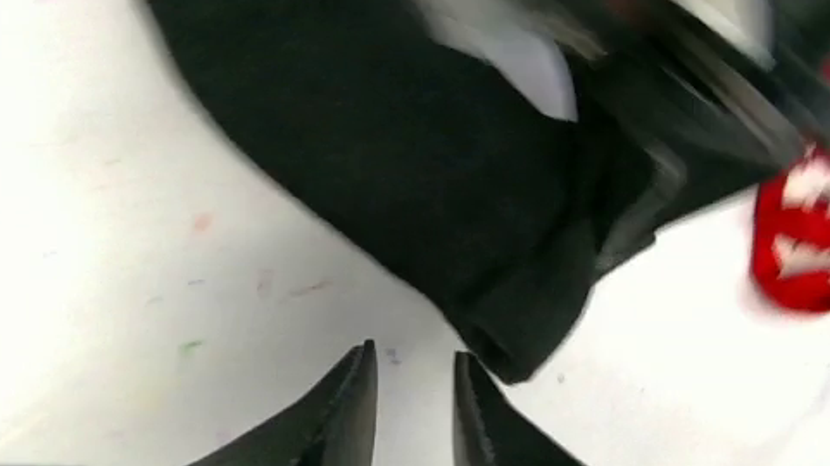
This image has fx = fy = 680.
Q1. If this photo were flipped top to bottom, would the red sock at (820, 218) appear to the right or left of the soft black fabric sock at (399, 137)?
A) left B) right
A1. B) right

Q2. Someone facing the camera is told to glance toward the red sock at (820, 218). With 12 o'clock straight ahead, should they glance nearer 3 o'clock or 9 o'clock?
A) 9 o'clock B) 3 o'clock
A2. A) 9 o'clock

